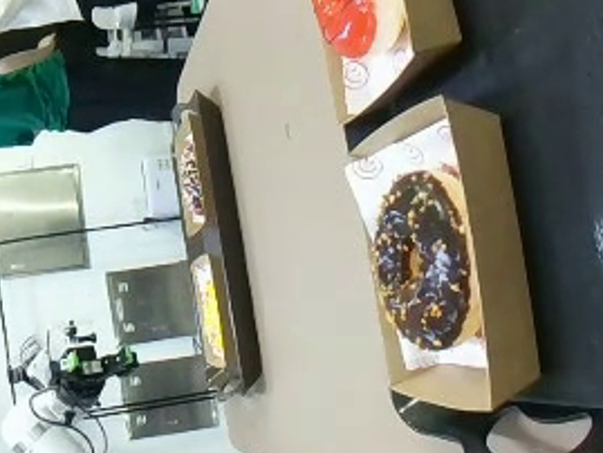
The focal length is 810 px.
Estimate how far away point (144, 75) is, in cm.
306.8
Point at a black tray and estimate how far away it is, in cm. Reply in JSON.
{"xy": [568, 52], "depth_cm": 29.7}
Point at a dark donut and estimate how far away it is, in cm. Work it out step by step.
Location: (424, 259)
Edge pixels: (422, 173), (422, 346)
Apparent size = 346 - 173 = 173 px
True size ≈ 8.8 cm
Depth = focal length * true size / apparent size = 810 * 8.8 / 173 = 41.2 cm
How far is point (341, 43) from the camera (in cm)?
44.9
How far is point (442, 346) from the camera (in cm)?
38.1
